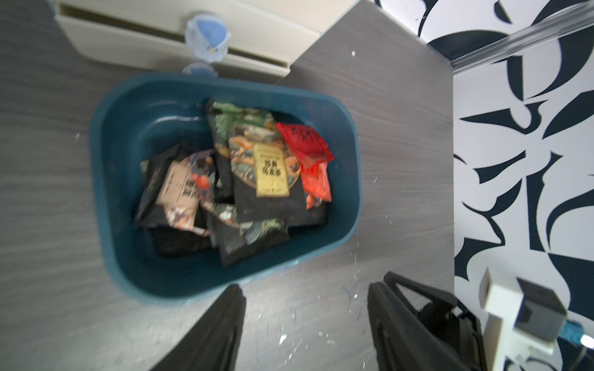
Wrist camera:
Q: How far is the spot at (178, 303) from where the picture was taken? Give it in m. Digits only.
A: 0.154
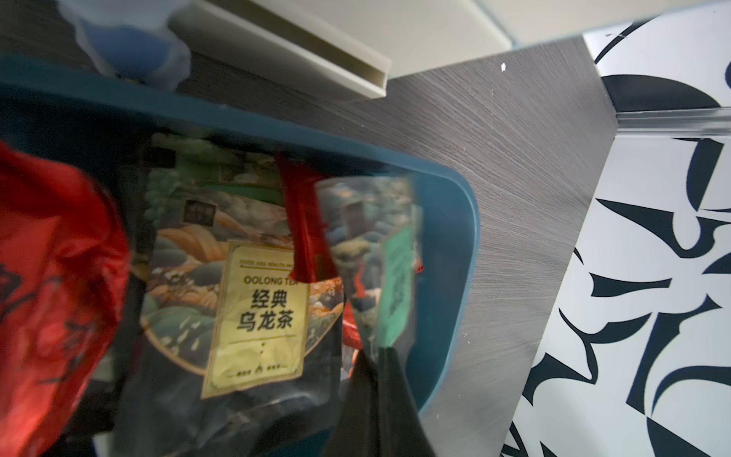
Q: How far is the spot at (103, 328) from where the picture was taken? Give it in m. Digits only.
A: 0.072
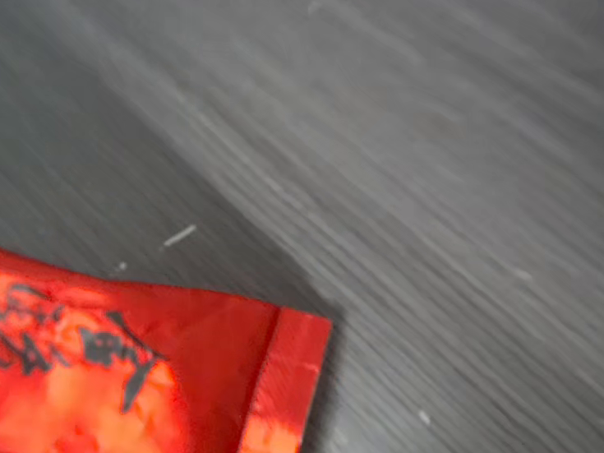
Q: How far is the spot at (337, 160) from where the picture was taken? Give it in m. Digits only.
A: 0.125
